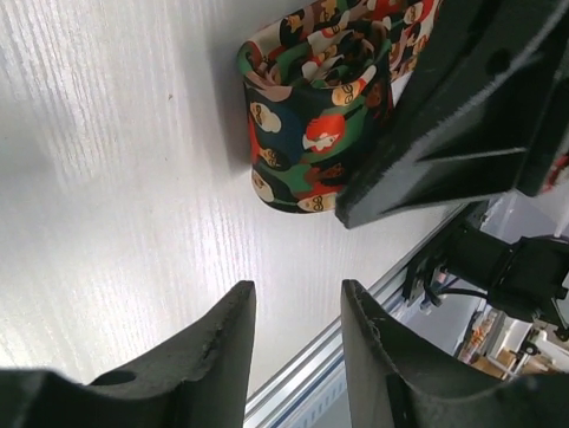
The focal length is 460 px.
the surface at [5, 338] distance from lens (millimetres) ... 165
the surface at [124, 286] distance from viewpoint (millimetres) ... 198
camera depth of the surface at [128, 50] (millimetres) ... 157
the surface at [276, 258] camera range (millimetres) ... 283
